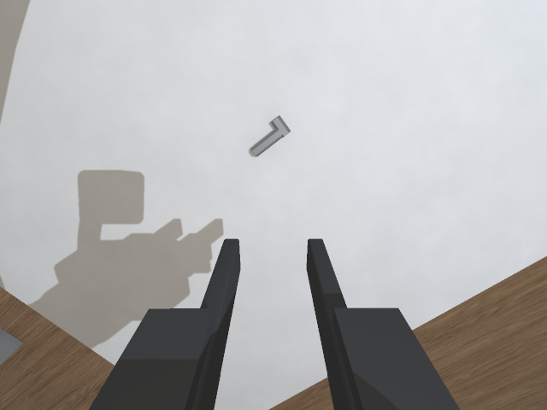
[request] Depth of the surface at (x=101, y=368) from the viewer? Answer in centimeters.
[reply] ~131.5 cm.
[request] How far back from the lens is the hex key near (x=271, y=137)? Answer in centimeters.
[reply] ~23.2 cm.
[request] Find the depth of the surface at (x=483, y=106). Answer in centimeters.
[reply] ~23.1 cm.
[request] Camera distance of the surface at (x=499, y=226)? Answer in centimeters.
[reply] ~27.2 cm.
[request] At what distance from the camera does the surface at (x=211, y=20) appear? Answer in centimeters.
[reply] ~20.8 cm.
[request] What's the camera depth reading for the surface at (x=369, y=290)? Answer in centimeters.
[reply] ~30.0 cm.
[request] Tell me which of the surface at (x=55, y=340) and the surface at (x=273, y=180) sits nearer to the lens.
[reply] The surface at (x=273, y=180).
